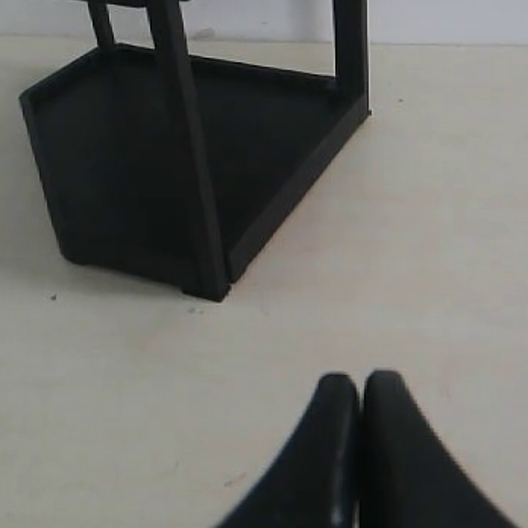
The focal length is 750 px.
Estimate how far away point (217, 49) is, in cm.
68.8
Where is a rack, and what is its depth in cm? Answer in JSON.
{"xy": [194, 160], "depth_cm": 35.3}
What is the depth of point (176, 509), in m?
0.300
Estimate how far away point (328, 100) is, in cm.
55.1
